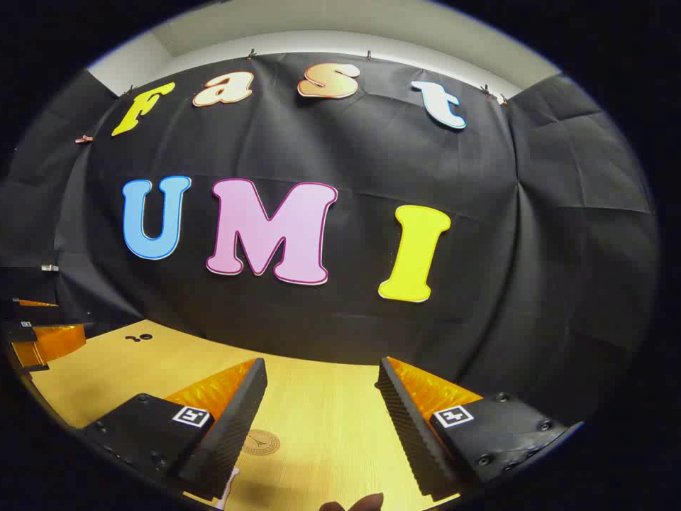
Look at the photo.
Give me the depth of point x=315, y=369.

63.2 centimetres

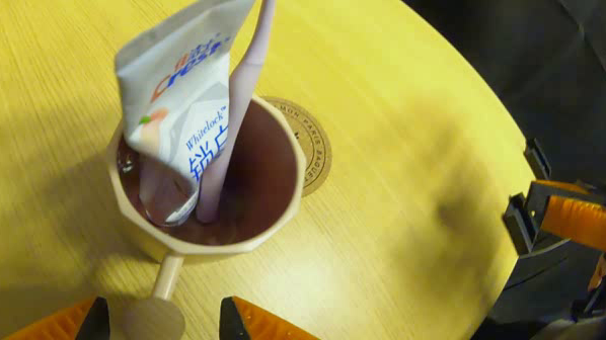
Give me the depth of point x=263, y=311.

13.9 centimetres

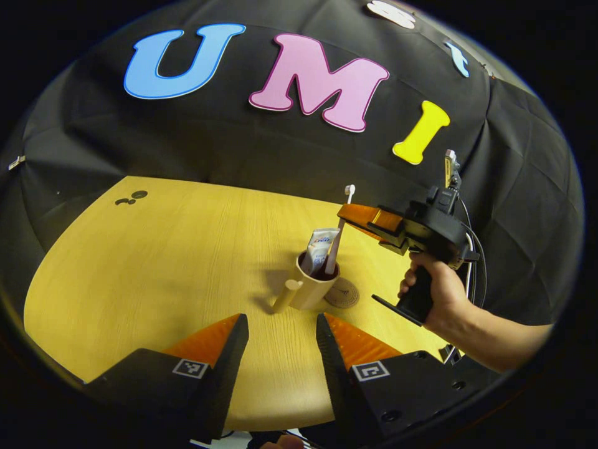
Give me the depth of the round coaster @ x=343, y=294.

40.0 centimetres

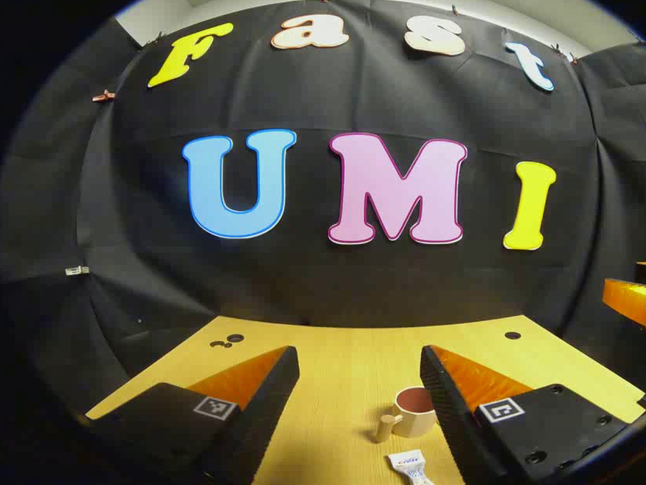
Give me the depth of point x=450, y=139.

53.3 centimetres

